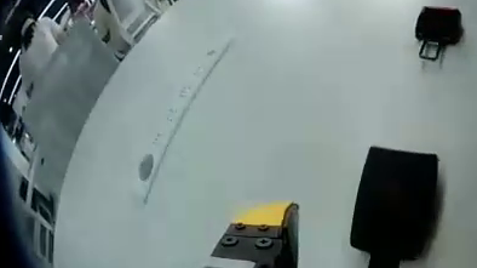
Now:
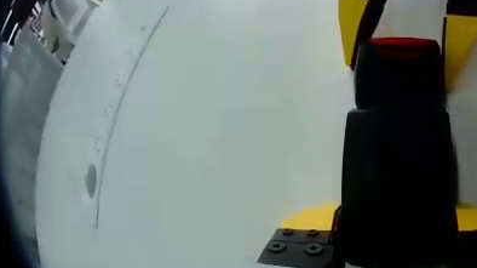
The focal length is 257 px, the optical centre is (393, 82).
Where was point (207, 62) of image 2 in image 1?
[271, 95]
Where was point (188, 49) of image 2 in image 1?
[254, 80]
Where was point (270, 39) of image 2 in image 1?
[323, 85]
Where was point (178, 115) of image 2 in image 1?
[243, 132]
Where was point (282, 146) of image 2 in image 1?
[324, 165]
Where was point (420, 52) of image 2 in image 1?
moved
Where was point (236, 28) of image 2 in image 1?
[296, 71]
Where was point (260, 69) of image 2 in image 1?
[314, 108]
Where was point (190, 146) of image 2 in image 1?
[251, 156]
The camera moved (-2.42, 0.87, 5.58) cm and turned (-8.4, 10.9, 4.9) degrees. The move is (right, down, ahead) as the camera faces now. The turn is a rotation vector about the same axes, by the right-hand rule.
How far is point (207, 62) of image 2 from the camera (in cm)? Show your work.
Match in image 1: (271, 95)
Lens distortion: too large to triangulate
Depth ≈ 18.0 cm
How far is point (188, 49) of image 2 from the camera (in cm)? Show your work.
Match in image 1: (254, 80)
Lens distortion: too large to triangulate
Depth ≈ 19.1 cm
